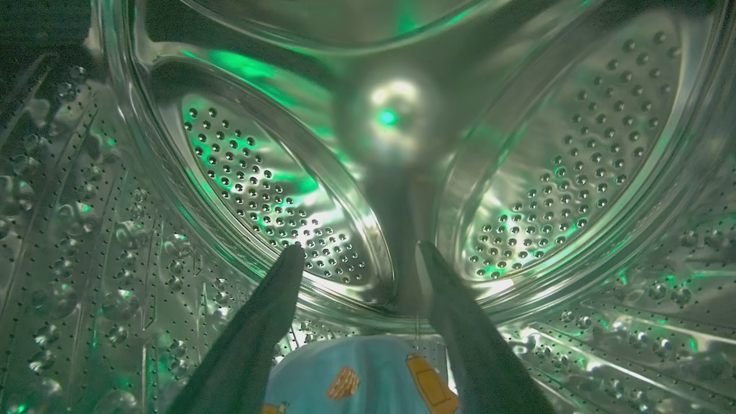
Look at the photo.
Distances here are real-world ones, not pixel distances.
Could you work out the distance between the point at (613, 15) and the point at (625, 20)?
9 millimetres

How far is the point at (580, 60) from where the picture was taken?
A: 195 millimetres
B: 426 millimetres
A

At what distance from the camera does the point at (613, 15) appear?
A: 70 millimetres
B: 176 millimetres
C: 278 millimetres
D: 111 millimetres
B

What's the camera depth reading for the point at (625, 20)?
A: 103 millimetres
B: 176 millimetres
B

